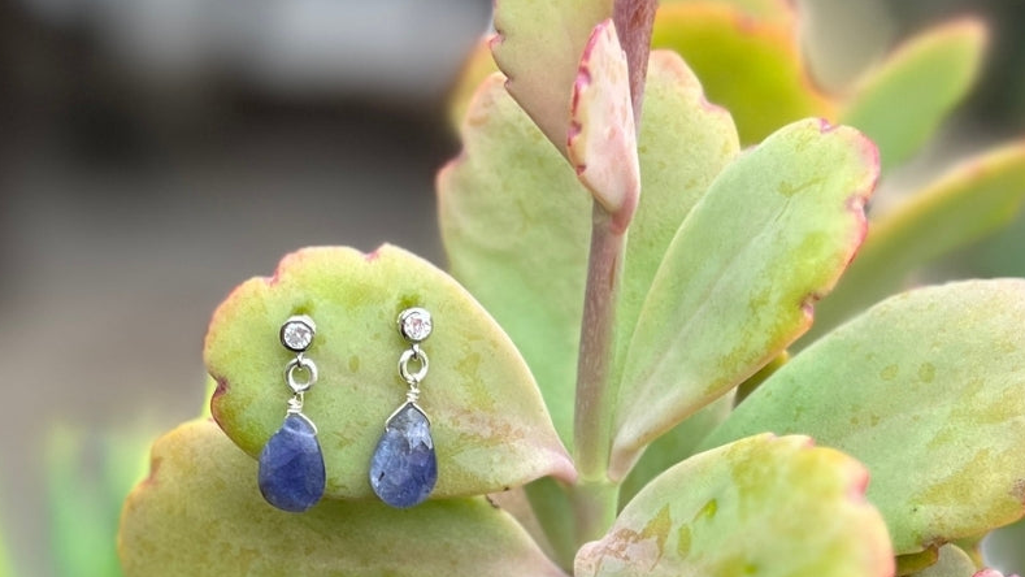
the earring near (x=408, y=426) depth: 29.8 cm
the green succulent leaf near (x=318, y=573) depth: 31.8 cm
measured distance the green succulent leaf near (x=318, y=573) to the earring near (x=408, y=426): 2.8 cm
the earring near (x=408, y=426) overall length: 2.2 cm
